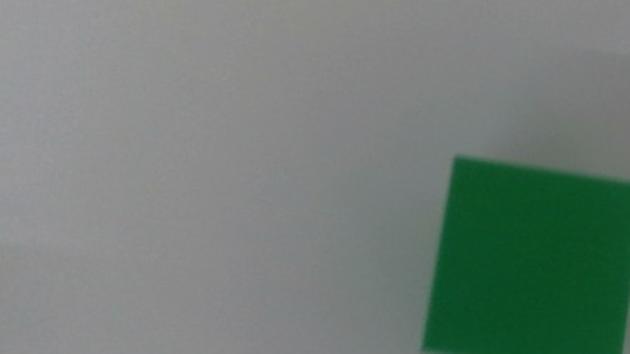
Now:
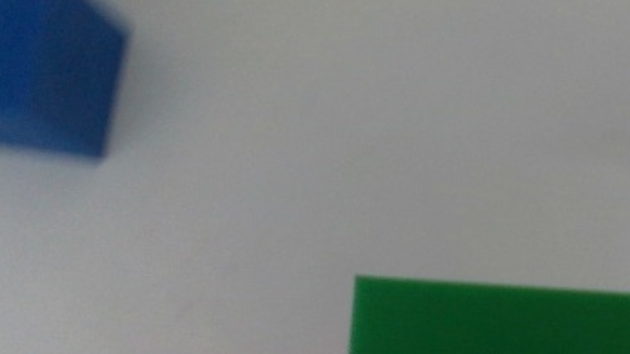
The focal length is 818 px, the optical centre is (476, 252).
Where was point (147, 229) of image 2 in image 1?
out of view
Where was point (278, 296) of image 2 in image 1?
out of view
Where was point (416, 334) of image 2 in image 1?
moved
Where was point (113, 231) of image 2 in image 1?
out of view
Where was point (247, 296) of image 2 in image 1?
out of view
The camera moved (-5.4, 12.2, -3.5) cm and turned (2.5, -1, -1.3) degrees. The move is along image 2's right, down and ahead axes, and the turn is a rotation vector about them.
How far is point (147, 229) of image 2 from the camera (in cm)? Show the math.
Same point in image 1: out of view, so can't triangulate
Depth by eye ≈ 27.5 cm
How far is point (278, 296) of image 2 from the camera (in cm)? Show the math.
Same point in image 1: out of view, so can't triangulate
Depth by eye ≈ 27.1 cm
